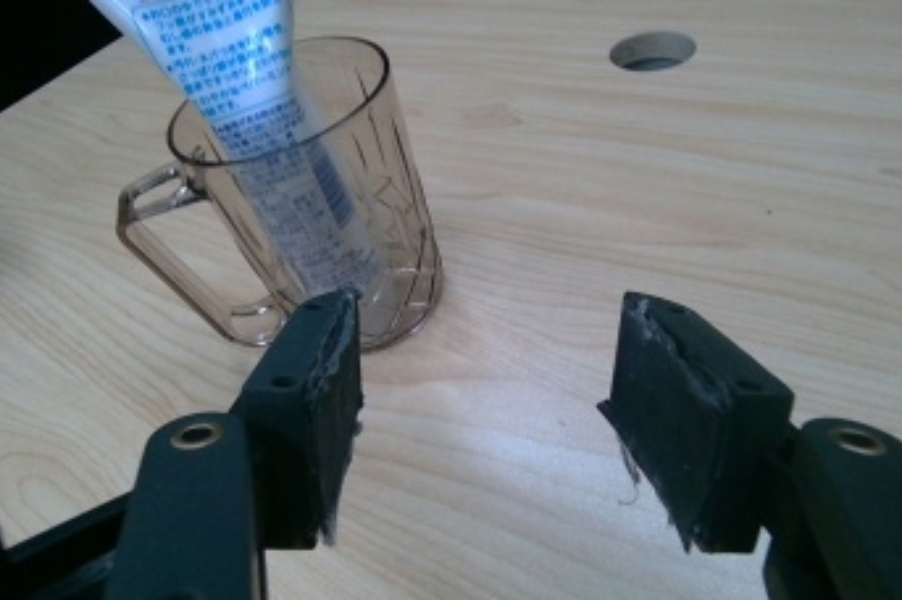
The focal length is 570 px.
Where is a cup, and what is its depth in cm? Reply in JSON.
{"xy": [358, 143], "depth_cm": 17.5}
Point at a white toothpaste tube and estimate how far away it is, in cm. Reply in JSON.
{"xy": [214, 43], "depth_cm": 15.5}
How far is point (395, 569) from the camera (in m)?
0.18
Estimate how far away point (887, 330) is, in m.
0.20
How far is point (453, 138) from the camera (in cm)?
33.2
